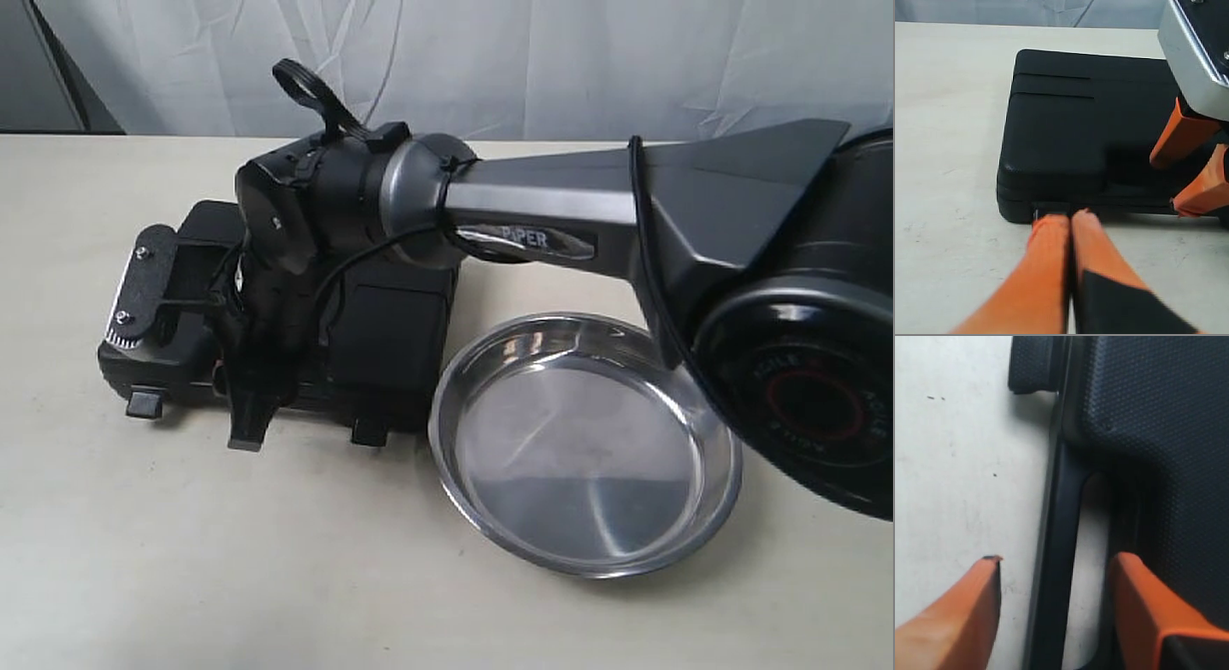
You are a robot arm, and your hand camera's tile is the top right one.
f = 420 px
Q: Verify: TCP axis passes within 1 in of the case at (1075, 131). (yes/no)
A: no
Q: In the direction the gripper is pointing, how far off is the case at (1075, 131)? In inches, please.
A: ~9.5 in
